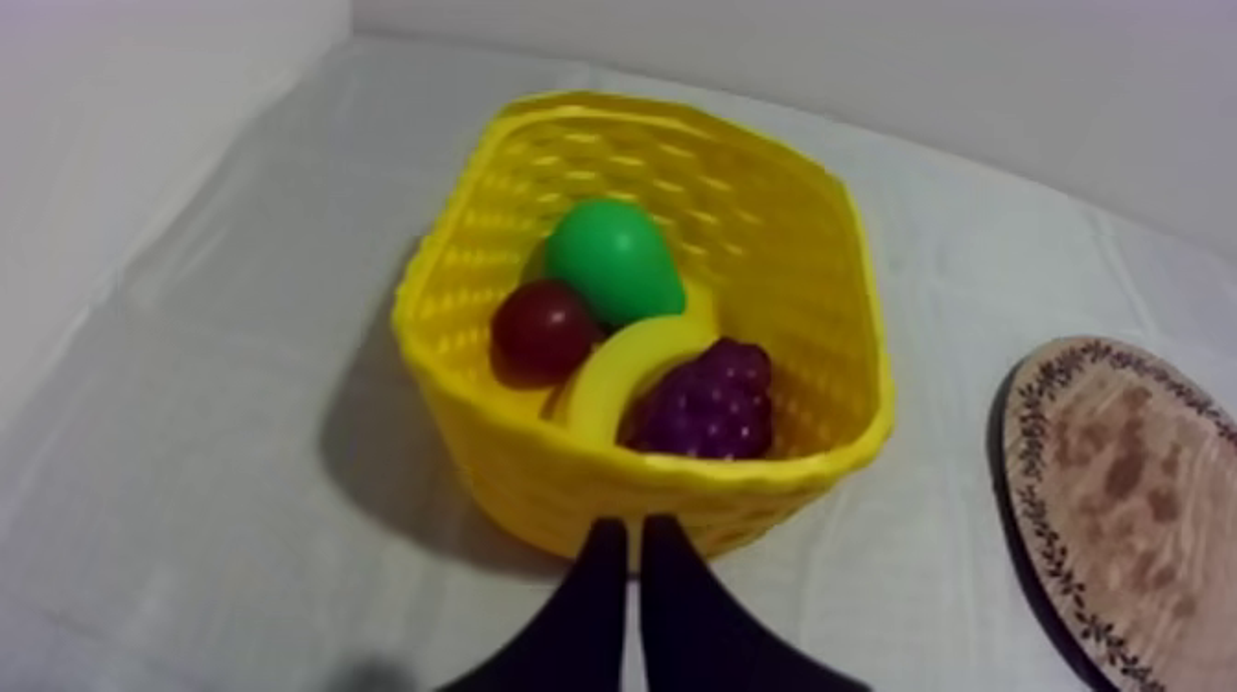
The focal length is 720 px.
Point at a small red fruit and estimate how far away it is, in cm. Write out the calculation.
Position in the image: (540, 328)
Endpoints: (499, 376), (578, 297)
Size in pixels = √((578 - 499)² + (376 - 297)²) = 112 px
Physical size ≈ 5.4 cm
Depth = focal length × physical size / size in pixels = 720 × 5.4 / 112 = 34.7 cm
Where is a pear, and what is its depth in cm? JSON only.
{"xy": [613, 258], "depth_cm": 35.7}
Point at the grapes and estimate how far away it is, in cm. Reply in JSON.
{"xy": [709, 403], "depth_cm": 28.7}
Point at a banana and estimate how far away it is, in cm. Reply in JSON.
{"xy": [617, 369], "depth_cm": 33.5}
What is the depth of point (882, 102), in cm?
62.5
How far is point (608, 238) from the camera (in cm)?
35.7
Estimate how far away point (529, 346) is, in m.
0.34
